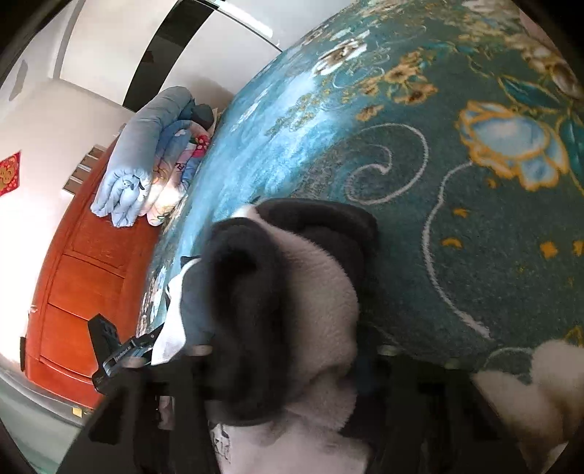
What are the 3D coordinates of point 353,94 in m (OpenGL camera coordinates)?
(0.074, 0.189, -0.217)

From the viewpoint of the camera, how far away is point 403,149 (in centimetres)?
13.9

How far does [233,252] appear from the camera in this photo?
9.6cm

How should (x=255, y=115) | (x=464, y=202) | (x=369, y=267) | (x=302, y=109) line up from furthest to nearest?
(x=255, y=115) → (x=302, y=109) → (x=369, y=267) → (x=464, y=202)

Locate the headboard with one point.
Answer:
(84, 284)

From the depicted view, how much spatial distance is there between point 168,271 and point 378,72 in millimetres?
705

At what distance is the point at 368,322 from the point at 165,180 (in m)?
0.965

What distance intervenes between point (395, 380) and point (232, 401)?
0.062 m

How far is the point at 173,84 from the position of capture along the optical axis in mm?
1124

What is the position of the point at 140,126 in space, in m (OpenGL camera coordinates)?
(-0.646, 0.532, -0.686)

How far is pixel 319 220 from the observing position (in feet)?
0.389

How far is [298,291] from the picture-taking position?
0.093 m

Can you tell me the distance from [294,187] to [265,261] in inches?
6.43

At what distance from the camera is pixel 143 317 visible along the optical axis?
2.454ft

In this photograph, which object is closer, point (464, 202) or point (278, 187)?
point (464, 202)

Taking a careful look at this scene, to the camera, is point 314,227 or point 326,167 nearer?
point 314,227

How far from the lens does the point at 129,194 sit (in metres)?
0.747

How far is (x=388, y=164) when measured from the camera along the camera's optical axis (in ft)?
0.478
